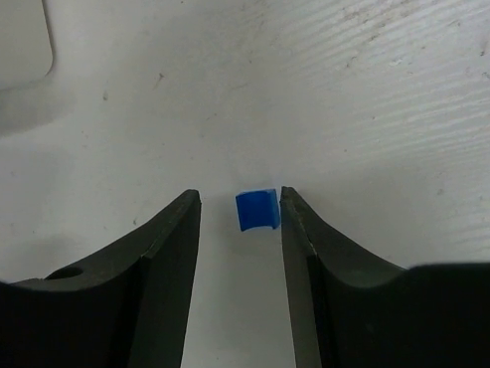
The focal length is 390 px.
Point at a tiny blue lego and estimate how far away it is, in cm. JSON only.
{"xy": [256, 207], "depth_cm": 16.8}
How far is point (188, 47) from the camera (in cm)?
17.7
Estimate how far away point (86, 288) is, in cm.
5.5
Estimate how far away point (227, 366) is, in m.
0.188
